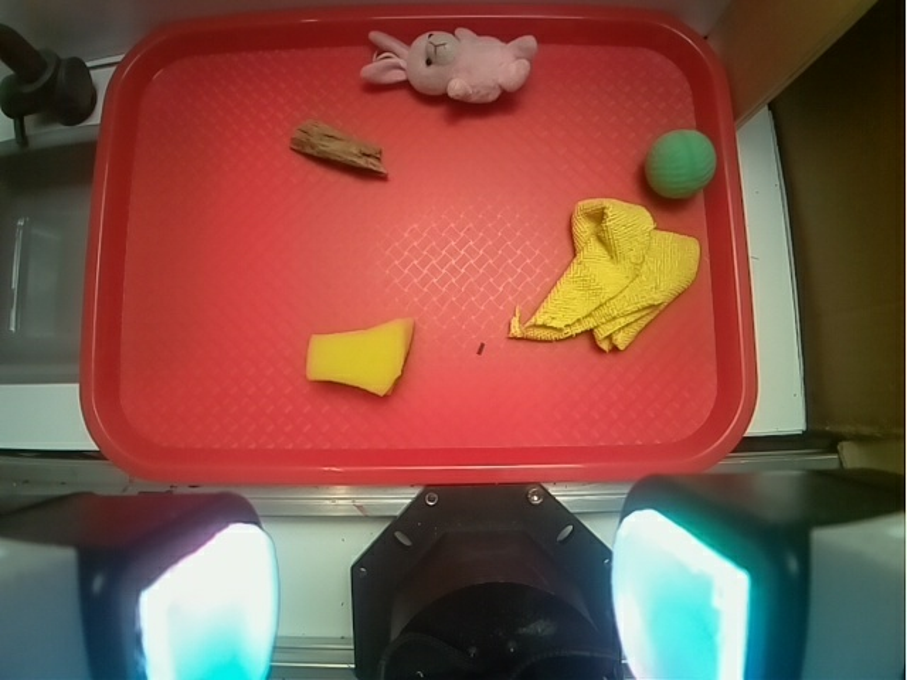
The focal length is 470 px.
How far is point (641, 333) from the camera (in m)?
0.296
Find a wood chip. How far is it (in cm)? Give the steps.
Pixel: (337, 145)
Edges: (293, 131), (383, 165)
Apparent size = √((383 - 293)² + (165 - 131)²) = 96 px
Physical size ≈ 6.4 cm
Depth = focal length × physical size / apparent size = 470 × 6.4 / 96 = 31.3 cm
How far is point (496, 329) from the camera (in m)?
0.298
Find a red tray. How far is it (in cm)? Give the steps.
Pixel: (214, 284)
Edges: (90, 248), (744, 242)
Apparent size = √((744 - 90)² + (248 - 242)²) = 654 px
Physical size ≈ 42.5 cm
Depth = focal length × physical size / apparent size = 470 × 42.5 / 654 = 30.5 cm
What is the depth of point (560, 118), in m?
0.306
